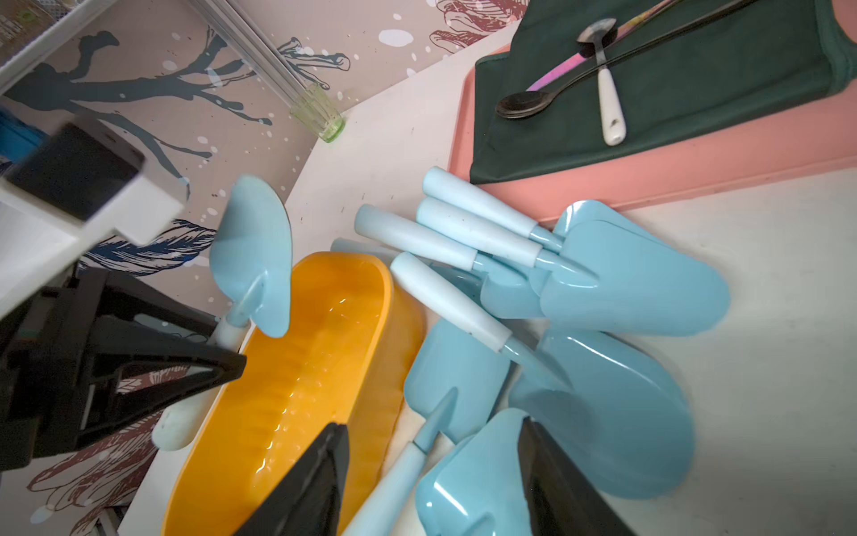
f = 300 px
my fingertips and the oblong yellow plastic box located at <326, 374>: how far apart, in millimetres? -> Approx. 238 millimetres
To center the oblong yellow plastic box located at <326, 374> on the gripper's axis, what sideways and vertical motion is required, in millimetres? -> 106 millimetres left / 140 millimetres down
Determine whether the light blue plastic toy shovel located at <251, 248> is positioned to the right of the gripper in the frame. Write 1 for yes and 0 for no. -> 0
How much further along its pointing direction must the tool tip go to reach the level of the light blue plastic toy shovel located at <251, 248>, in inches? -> Approx. 4.4 inches
